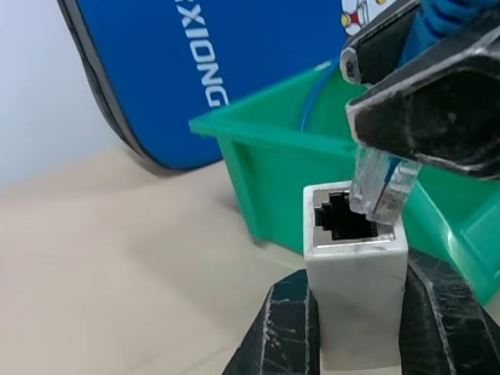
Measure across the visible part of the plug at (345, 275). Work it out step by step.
Actual size ≈ 1.6 cm
Endpoints: (308, 278), (406, 272)
Apparent size = √((406 - 308)² + (278 - 272)²) = 98 px
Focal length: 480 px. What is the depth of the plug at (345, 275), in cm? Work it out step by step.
Distance from the camera = focal length × actual size / apparent size = 480 × 1.6 / 98 = 7.8 cm
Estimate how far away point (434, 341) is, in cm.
6.5
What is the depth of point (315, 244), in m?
0.08
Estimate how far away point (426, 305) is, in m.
0.07
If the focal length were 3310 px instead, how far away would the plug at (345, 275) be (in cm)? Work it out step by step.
Distance from the camera = focal length × actual size / apparent size = 3310 × 1.6 / 98 = 54.0 cm
